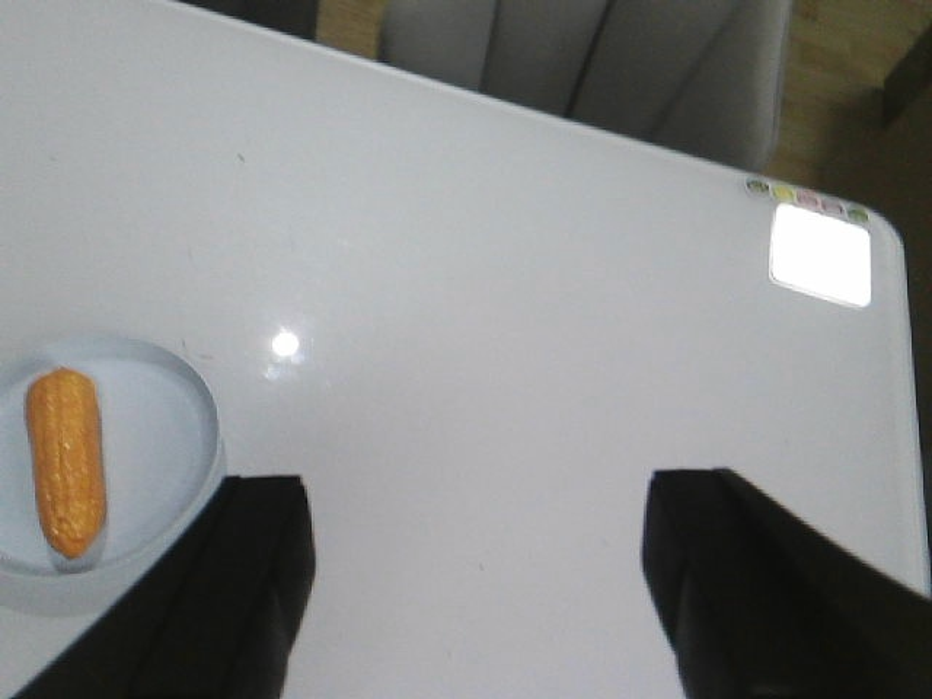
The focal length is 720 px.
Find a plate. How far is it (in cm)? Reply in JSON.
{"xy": [163, 452], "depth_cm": 53.9}
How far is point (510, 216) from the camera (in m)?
0.708
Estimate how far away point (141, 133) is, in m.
0.686
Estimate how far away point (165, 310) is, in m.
0.598
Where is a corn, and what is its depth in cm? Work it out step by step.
Location: (63, 418)
Endpoints: (57, 370), (79, 555)
Size in the image = √((79 - 57)² + (555 - 370)²) = 186 px
Real size ≈ 13.0 cm
Depth = focal length · real size / size in the image = 720 · 13.0 / 186 = 50.3 cm
